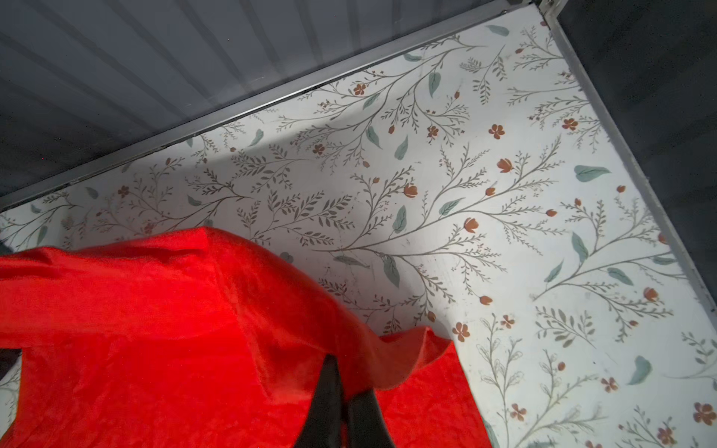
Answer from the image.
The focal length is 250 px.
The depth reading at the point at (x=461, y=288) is 27 centimeters.
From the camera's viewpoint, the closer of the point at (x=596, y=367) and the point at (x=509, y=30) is the point at (x=596, y=367).
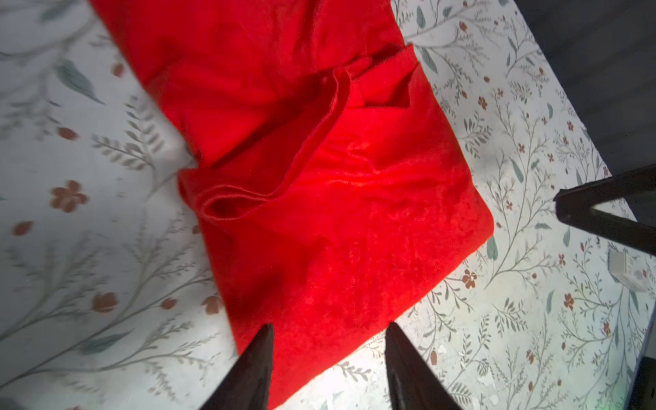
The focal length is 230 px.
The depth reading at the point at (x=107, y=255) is 13 centimeters.
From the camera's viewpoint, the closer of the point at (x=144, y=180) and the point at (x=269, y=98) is the point at (x=144, y=180).
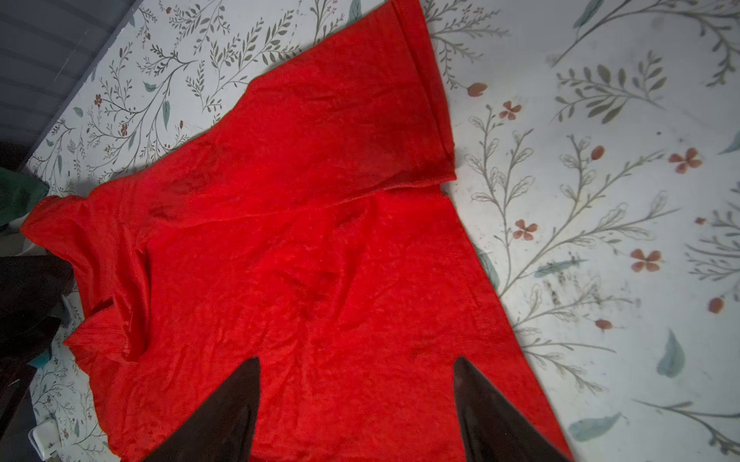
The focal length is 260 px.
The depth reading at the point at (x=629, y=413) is 16 centimeters.
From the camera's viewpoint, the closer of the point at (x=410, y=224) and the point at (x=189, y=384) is the point at (x=410, y=224).
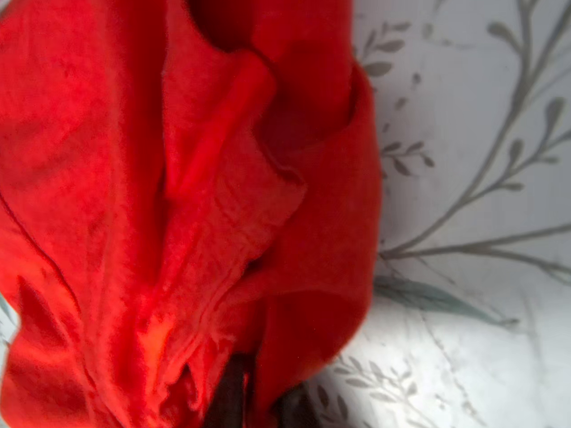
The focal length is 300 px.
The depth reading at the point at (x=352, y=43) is 9 centimeters.
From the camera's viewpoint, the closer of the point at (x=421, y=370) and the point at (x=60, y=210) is the point at (x=421, y=370).
